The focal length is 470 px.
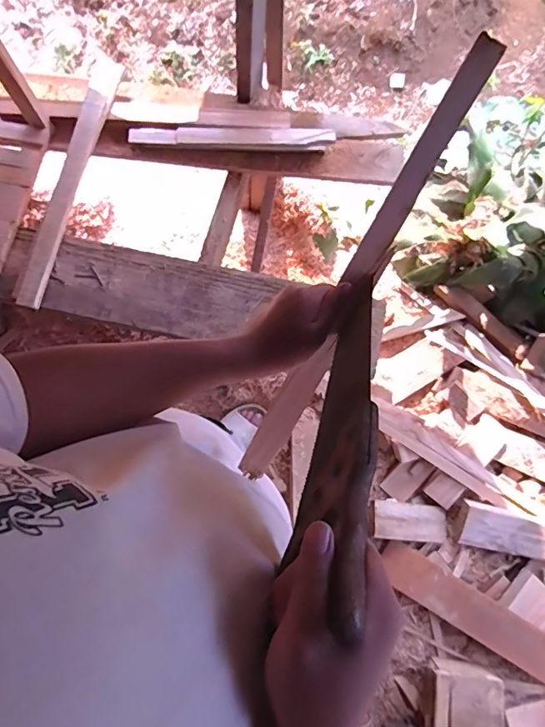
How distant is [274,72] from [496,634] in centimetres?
151.5

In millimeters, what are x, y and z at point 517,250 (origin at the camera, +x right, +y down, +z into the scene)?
(664, -305, 1269)

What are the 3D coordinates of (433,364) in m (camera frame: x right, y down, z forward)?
(0.482, 0.004, 1.403)

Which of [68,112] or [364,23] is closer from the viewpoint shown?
[68,112]

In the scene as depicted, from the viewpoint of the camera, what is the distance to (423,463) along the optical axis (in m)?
1.345

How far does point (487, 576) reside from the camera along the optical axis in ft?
4.463

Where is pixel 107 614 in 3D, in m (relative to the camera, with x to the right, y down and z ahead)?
(-0.076, 0.115, 0.215)

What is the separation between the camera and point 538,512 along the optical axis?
4.682ft

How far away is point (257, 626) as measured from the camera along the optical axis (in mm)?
315

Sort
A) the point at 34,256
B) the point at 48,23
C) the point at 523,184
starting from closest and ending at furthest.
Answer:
the point at 34,256
the point at 523,184
the point at 48,23

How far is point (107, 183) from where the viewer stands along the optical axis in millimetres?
1346

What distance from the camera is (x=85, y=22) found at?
225.7 cm

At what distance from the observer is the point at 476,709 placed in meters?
1.178

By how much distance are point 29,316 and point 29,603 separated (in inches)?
31.60

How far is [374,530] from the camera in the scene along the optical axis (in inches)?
50.96

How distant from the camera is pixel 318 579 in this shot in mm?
283

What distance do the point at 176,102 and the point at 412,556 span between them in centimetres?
128.3

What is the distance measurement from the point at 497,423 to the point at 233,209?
972 mm

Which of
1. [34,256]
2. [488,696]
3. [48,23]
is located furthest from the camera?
[48,23]

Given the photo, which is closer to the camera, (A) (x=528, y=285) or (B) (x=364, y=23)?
(A) (x=528, y=285)

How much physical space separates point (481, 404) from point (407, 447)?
0.825 feet

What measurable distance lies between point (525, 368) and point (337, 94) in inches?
69.06

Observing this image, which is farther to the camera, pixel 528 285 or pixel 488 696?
pixel 528 285
